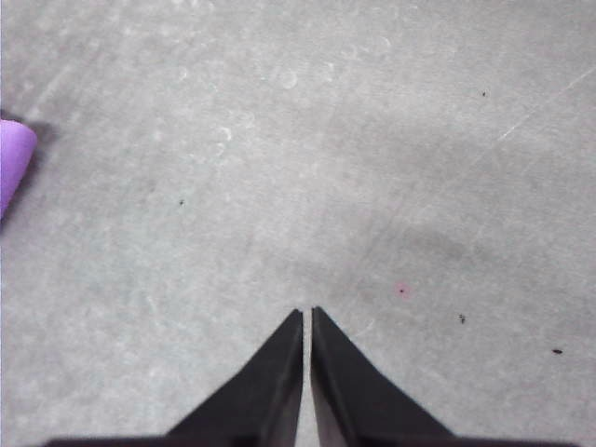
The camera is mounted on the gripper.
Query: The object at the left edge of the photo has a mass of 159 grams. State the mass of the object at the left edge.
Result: The object at the left edge has a mass of 159 grams.
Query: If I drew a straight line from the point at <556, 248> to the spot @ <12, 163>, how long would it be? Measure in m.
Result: 0.352 metres
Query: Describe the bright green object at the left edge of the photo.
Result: The object at the left edge is purple, not green.
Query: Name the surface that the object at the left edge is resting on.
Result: The scuffed grey surface
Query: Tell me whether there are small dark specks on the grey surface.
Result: Yes, there are a few small dark specks on the grey surface.
